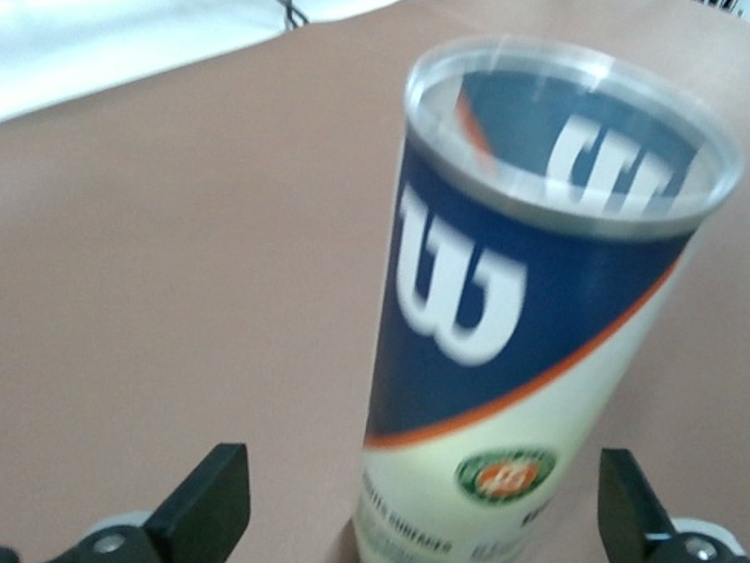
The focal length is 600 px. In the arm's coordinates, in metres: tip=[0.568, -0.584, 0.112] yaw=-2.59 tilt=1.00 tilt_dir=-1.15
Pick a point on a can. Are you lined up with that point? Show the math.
Can: at (526, 300)
Going straight down, the gripper lands at: (425, 485)
Error right in the image: about 0.010 m
Error up in the image: about 0.002 m
Image right, in the arm's axes = (cos(yaw), sin(yaw)) = (cos(-2.59), sin(-2.59)) = (-0.852, -0.524)
Image up, in the arm's axes = (-sin(yaw), cos(yaw)) = (0.524, -0.852)
Move = error right * image right + error up * image up = 0.010 * (-0.852, -0.524) + 0.002 * (0.524, -0.852) = (-0.007, -0.007) m
New position = tip + move = (0.568, -0.584) + (-0.007, -0.007) = (0.561, -0.591) m
Length of the move = sqrt((-0.007)^2 + (-0.007)^2) = 0.010 m
Lined up (within 0.02 m)? 0.010 < 0.02, so yes
